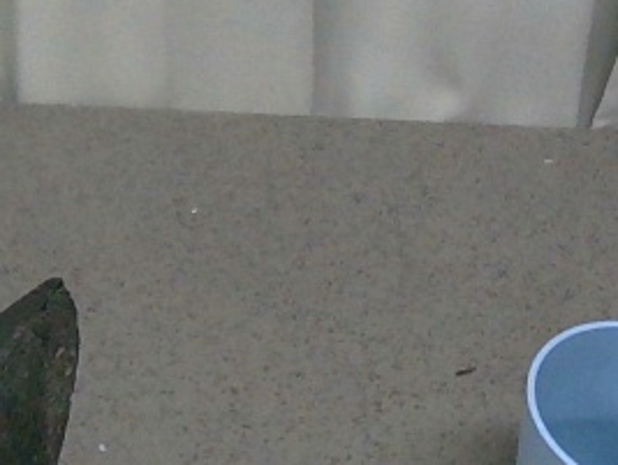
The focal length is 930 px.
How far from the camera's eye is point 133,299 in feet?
1.652

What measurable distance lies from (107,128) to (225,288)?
0.596ft

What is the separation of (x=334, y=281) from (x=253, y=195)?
91mm

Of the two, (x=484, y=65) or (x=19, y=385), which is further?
(x=484, y=65)

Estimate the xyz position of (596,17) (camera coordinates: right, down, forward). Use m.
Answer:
(0.191, -0.143, 0.594)

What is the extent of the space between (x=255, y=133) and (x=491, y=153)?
0.160 meters

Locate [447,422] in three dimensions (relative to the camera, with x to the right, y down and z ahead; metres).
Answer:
(0.066, 0.088, 0.440)

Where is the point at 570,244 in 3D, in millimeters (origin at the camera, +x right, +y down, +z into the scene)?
(155, 6, 542)

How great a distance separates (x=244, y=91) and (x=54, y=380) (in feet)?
1.823

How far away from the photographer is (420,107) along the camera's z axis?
2.111 feet

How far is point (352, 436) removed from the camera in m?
0.434

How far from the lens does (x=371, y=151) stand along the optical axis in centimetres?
61.2

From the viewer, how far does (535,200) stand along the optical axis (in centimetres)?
57.4

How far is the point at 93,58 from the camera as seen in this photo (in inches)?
25.07

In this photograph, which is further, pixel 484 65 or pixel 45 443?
pixel 484 65

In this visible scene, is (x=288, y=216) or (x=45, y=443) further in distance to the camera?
(x=288, y=216)

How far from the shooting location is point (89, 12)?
0.615m

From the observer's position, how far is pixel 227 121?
2.103 feet

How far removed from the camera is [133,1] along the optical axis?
0.606m

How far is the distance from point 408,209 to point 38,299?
1.571ft

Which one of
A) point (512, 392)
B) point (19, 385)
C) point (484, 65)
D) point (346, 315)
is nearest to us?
point (19, 385)

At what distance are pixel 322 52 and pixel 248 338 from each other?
0.766 ft

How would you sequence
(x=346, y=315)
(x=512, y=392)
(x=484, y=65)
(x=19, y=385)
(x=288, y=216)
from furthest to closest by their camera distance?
1. (x=484, y=65)
2. (x=288, y=216)
3. (x=346, y=315)
4. (x=512, y=392)
5. (x=19, y=385)
